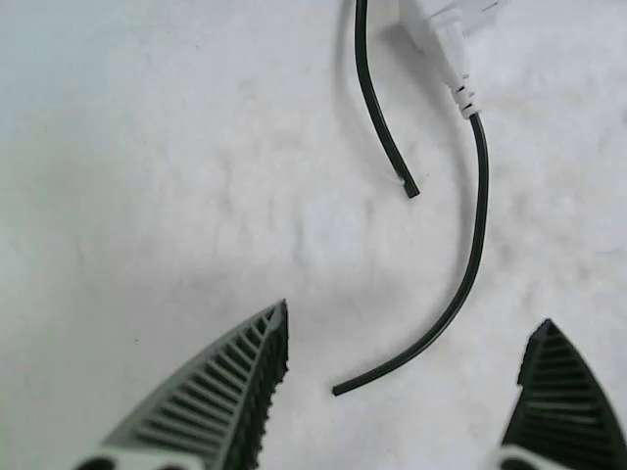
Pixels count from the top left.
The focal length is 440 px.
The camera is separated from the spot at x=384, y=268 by 17.0 cm.
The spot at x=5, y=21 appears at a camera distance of 21.8 cm.
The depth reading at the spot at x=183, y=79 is 19.9 cm.
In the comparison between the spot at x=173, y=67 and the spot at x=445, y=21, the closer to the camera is the spot at x=445, y=21.
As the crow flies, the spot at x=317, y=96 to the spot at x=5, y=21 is 16.4 cm.
